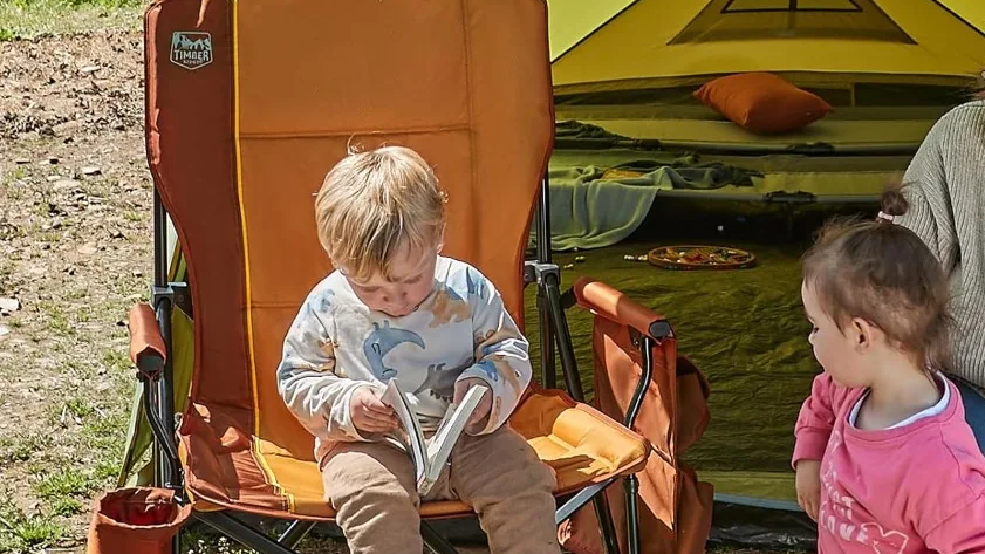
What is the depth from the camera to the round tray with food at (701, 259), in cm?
451.2
